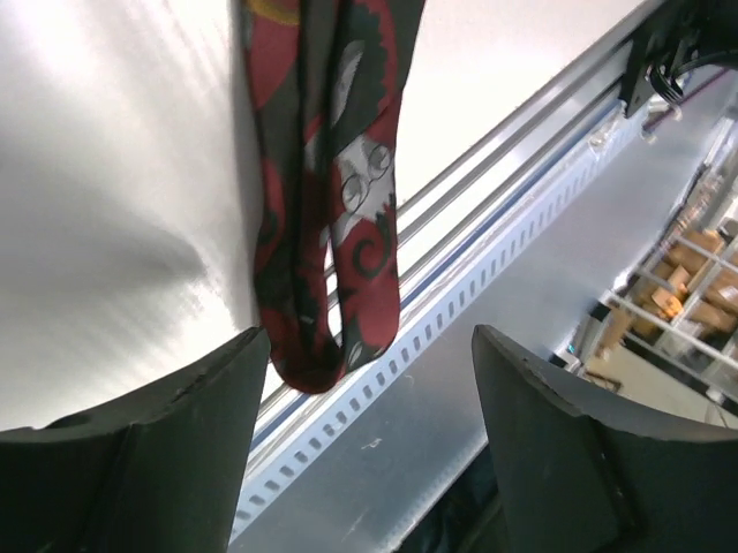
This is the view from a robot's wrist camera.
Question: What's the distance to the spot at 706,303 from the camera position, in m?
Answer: 3.657m.

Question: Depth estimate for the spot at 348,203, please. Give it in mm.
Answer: 145mm.

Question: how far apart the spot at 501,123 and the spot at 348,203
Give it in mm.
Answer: 127mm.

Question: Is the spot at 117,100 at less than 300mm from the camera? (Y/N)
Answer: Y.

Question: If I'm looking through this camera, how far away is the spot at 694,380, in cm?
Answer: 357.9cm.

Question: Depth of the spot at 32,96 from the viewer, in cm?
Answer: 9.4cm.

